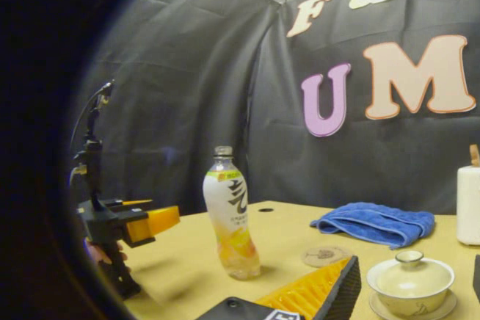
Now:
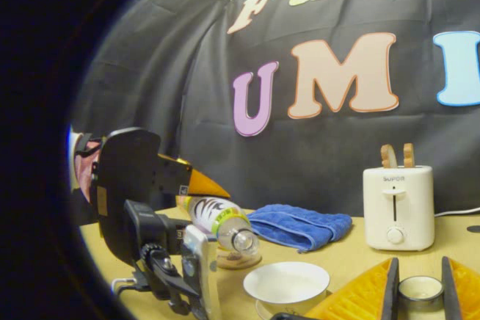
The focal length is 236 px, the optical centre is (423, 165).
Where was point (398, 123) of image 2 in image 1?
[476, 124]
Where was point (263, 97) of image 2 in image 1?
[337, 98]
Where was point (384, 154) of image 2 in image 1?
[473, 153]
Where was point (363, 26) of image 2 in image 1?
[432, 29]
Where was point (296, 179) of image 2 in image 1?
[374, 178]
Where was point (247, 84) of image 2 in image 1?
[317, 86]
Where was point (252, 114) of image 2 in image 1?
[324, 115]
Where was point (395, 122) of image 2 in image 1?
[473, 123]
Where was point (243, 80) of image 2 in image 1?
[312, 82]
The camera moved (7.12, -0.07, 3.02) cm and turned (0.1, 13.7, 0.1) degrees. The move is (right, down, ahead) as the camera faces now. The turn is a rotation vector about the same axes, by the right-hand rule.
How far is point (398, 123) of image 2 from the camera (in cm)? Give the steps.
In image 1: (476, 124)
Lens distortion: too large to triangulate
Depth ~ 71.0 cm
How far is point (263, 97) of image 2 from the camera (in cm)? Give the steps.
In image 1: (337, 98)
Lens distortion: too large to triangulate
Depth ~ 68.3 cm
